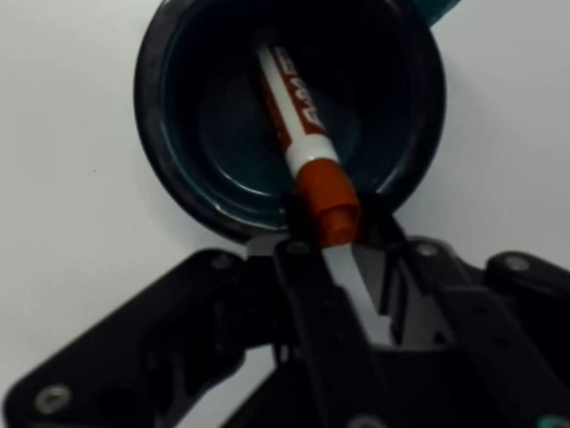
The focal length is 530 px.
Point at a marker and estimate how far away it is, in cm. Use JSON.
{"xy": [306, 130], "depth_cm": 18.8}
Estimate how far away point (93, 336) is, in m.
0.096
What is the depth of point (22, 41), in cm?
27.1
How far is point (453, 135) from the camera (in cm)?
25.9
